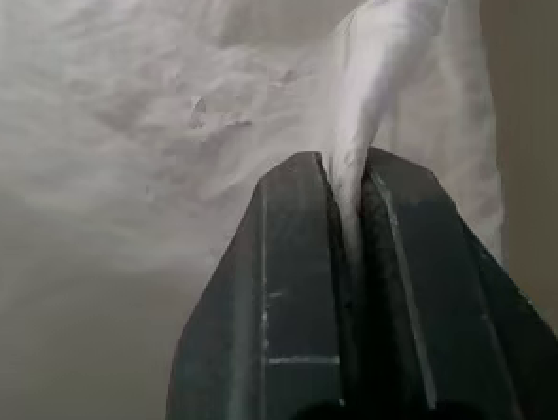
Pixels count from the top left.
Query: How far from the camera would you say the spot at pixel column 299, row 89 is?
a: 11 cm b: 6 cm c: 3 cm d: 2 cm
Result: a
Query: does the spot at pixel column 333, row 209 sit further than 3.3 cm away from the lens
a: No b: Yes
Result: b
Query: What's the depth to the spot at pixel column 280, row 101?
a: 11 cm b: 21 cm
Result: a
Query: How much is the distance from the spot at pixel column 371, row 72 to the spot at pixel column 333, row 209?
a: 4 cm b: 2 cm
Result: b
